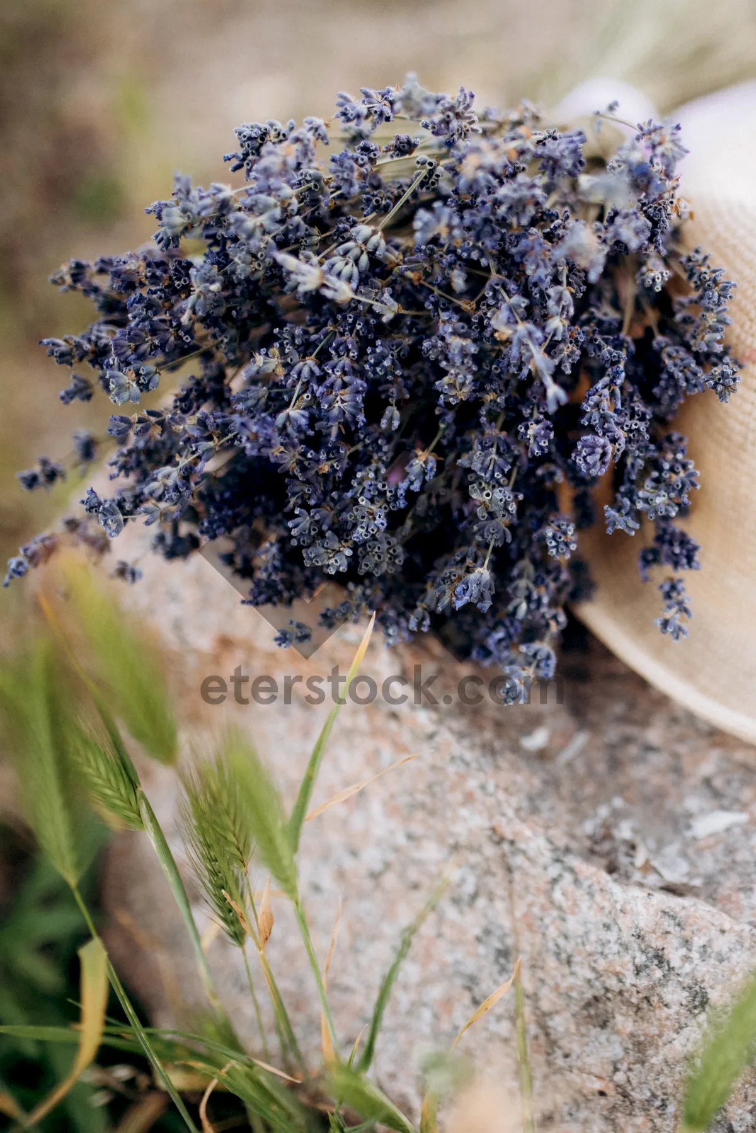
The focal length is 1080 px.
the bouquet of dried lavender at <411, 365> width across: 0.21 meters
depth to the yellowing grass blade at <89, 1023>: 0.33 meters
